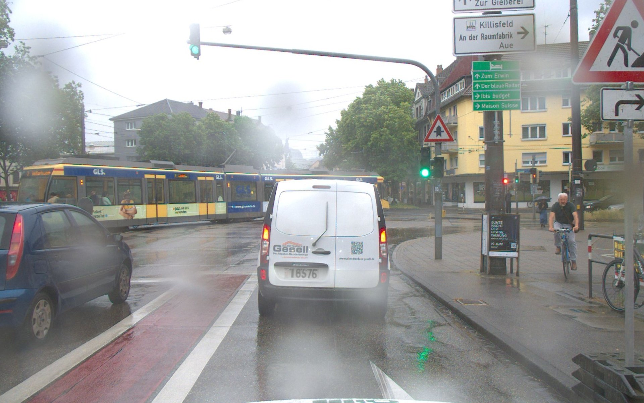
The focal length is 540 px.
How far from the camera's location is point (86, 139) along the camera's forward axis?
7519cm

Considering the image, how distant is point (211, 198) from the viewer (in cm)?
3218

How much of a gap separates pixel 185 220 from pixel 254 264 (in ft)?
78.9

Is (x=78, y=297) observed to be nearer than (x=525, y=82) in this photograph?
Yes

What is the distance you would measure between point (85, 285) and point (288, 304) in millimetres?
2484

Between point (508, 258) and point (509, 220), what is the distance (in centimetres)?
80

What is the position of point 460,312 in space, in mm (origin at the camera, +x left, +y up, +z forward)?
(-1848, -1510, 7522)

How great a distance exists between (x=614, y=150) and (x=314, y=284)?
55.6 meters

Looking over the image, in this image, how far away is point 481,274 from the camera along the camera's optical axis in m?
11.3

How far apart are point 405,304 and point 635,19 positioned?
15.2ft

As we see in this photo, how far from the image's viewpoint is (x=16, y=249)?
5.45 m

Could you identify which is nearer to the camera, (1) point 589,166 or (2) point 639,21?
(2) point 639,21

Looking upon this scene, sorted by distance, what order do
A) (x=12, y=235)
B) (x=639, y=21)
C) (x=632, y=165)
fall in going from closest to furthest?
(x=639, y=21) → (x=12, y=235) → (x=632, y=165)

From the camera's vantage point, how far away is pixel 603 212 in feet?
112

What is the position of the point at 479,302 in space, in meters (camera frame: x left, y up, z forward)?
(-2.22, -1.45, 7.88)

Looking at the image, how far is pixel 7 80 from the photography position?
46236 millimetres

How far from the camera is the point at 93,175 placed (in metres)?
24.2

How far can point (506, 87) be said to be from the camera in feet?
37.7

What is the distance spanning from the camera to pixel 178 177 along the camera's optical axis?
29369 millimetres

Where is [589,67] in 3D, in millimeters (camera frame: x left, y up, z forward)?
(-1825, 868, 3774)

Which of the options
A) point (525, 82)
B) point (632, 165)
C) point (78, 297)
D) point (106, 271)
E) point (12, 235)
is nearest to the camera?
point (12, 235)

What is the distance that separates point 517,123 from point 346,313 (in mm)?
6807

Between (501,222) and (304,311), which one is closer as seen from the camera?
(304,311)
